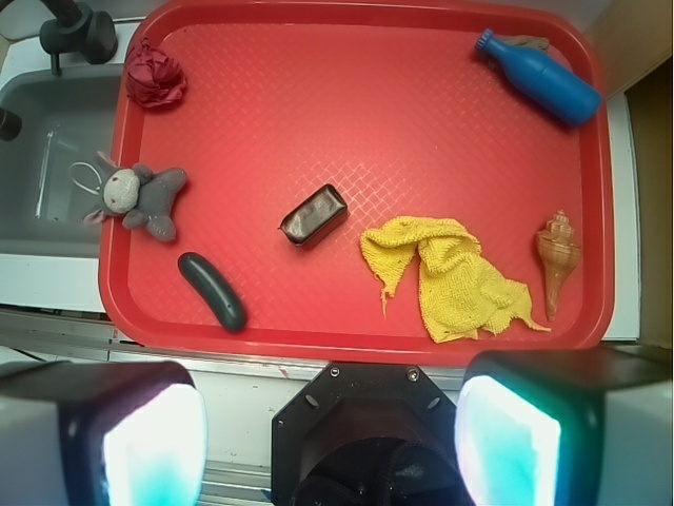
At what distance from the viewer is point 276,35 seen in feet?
1.03

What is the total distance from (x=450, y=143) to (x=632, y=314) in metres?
0.23

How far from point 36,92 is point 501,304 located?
19.60 inches

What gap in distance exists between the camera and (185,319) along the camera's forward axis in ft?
0.98

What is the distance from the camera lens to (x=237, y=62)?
0.31 metres

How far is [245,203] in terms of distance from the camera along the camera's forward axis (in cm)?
30.1

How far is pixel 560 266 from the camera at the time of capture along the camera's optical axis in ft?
0.90

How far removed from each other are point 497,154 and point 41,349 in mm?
462

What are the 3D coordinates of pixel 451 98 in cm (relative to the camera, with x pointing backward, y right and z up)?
(-30.6, 11.8, 14.4)

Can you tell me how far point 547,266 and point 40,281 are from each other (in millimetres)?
463

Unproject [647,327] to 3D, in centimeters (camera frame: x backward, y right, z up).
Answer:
(-28.6, 29.6, -6.3)

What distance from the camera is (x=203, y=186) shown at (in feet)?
0.99

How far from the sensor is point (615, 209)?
298 mm

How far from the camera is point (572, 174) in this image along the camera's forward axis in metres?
0.30

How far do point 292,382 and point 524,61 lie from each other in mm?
340

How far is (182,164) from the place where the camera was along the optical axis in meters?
0.30

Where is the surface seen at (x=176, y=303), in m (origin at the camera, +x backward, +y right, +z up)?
(-0.299, -0.125, -0.039)

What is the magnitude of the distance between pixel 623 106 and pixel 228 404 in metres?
0.46
